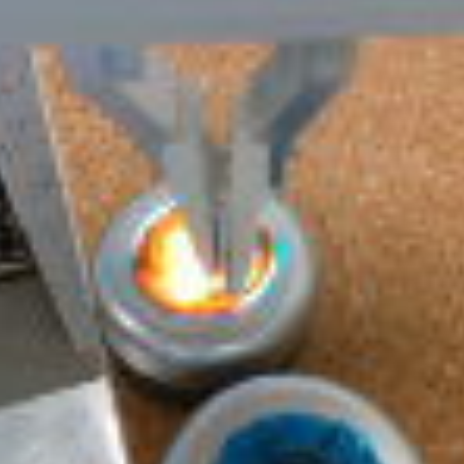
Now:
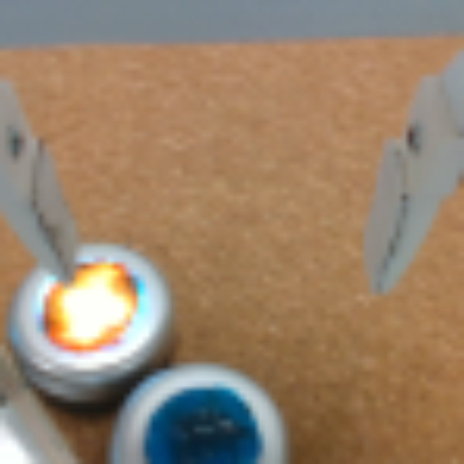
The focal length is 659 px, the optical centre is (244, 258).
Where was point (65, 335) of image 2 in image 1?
[158, 284]
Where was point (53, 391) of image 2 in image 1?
[125, 356]
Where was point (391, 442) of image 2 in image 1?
out of view
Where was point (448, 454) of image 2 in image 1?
out of view
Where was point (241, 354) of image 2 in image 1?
[391, 387]
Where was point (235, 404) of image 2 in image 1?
[365, 462]
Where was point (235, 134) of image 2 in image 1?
[459, 99]
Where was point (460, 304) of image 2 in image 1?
out of view
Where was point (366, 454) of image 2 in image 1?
out of view
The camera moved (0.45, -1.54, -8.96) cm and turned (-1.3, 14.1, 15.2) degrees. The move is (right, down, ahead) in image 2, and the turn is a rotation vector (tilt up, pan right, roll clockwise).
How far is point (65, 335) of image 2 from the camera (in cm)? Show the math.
Same point in image 1: (158, 284)
Lens distortion: small
Without the rotation = (158, 284) rotated by (1.3, -14.1, -15.2) degrees = (-5, 316)
Shift in x = -5 - 65 = -70 px
Pixels from centre = -5 - 244 = -249 px
Depth = (focal length * move right - pixels from centre * move ahead) / shift = (659 * 0.45 - (-249) * (-8.96)) / (-70) = (296.55 - 2231.04) / (-70) = -1934.49 / (-70) = 27.6 cm
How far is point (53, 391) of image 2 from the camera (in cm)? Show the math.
Same point in image 1: (125, 356)
Lens distortion: small
Without the rotation = (125, 356) rotated by (1.3, -14.1, -15.2) degrees = (-20, 400)
Shift in x = -20 - 53 = -73 px
Pixels from centre = -20 - 244 = -264 px
Depth = (focal length * move right - pixels from centre * move ahead) / shift = (659 * 0.45 - (-264) * (-8.96)) / (-73) = (296.55 - 2365.44) / (-73) = -2068.89 / (-73) = 28.3 cm
